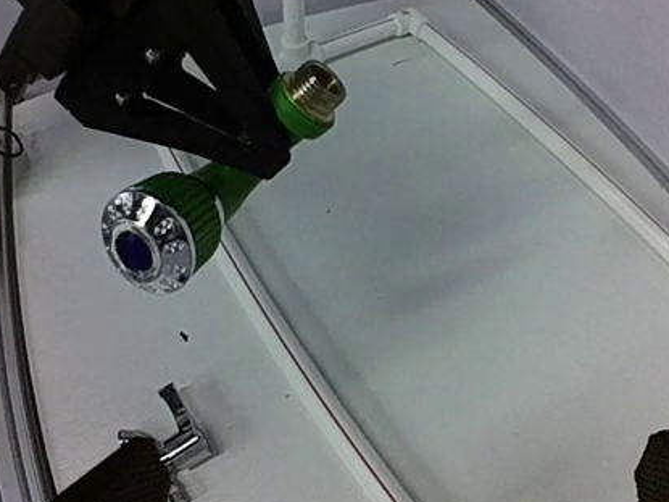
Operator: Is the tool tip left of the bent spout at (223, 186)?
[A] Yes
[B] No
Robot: [B] No
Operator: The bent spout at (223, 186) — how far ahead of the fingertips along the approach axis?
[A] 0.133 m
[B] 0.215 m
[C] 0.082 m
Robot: [A] 0.133 m
